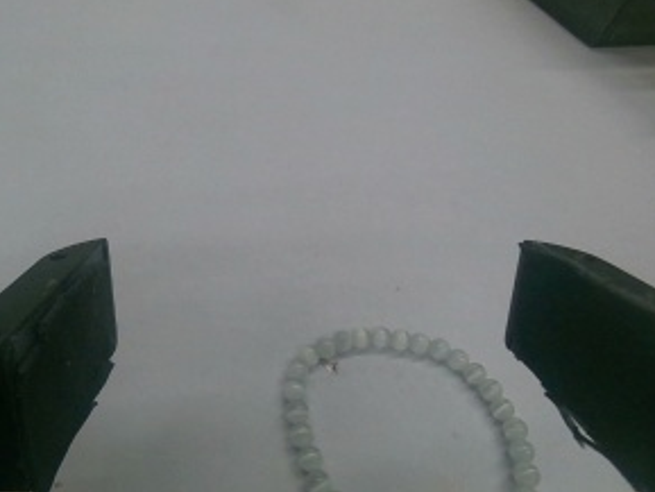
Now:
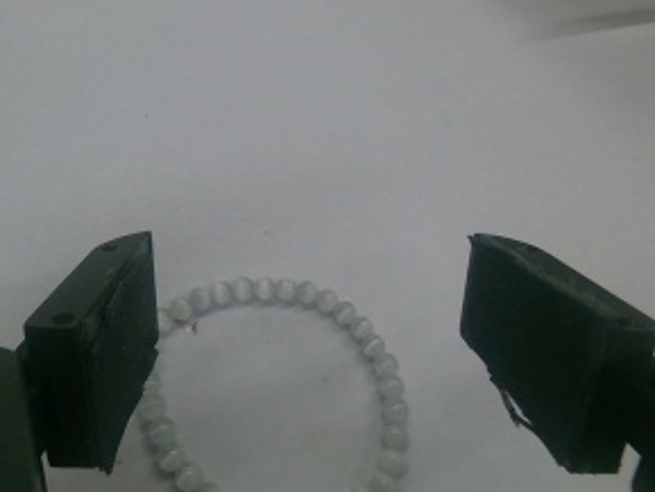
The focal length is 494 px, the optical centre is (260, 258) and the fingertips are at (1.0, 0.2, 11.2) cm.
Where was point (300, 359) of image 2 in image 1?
[432, 411]
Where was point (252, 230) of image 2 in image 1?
[386, 284]
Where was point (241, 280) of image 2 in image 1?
[380, 329]
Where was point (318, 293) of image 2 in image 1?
[450, 351]
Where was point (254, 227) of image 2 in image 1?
[388, 282]
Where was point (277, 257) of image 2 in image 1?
[411, 312]
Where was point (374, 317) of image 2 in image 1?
[504, 382]
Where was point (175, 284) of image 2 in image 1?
[318, 325]
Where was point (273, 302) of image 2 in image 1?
[406, 354]
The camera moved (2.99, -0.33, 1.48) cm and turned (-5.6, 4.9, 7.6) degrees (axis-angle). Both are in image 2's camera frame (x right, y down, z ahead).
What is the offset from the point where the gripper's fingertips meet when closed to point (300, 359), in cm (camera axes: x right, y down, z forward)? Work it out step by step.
Match in image 1: (432, 411)
Lens distortion: small
Without the rotation = (432, 411) rotated by (5.6, -4.9, -7.6) degrees = (397, 336)
Shift in x = 397 − 300 = 97 px
Pixels from centre = 397 − 260 = 137 px
Depth = (focal length × move right − pixels from centre × move ahead) ÷ shift = (494 × 2.99 − 137 × 1.48) ÷ 97 = (1477.06 − 202.76) ÷ 97 = 1274.3 ÷ 97 = 13.1 cm
Right of the camera = (x − centre x) × depth ÷ focal length = (300 − 260) × 13.1 ÷ 494 = 1.1 cm
Down from the camera = (y − centre y) × depth ÷ focal length = (359 − 258) × 13.1 ÷ 494 = 2.7 cm
Offset = (right, down, depth) − fingertips = (1.1, 2.7, 13.1) − (1.0, 0.2, 11.2) = (0.1, 2.5, 1.9) cm
Would the fingertips close on that exact spot? no
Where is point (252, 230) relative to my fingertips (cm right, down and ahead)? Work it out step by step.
Match in image 1: (386, 284)
Lens distortion: small
Without the rotation = (386, 284) rotated by (5.6, -4.9, -7.6) degrees = (341, 222)
Shift in x = 341 − 252 = 89 px
Pixels from centre = 341 − 260 = 81 px
Depth = (focal length × move right − pixels from centre × move ahead) ÷ shift = (494 × 2.99 − 81 × 1.48) ÷ 89 = (1477.06 − 119.88) ÷ 89 = 1357.18 ÷ 89 = 15.2 cm
Right of the camera = (x − centre x) × depth ÷ focal length = (252 − 260) × 15.2 ÷ 494 = -0.2 cm
Down from the camera = (y − centre y) × depth ÷ focal length = (230 − 258) × 15.2 ÷ 494 = -0.9 cm
Offset = (right, down, depth) − fingertips = (-0.2, -0.9, 15.2) − (1.0, 0.2, 11.2) = (-1.2, -1.1, 4.0) cm
Would the fingertips close on that exact spot? no
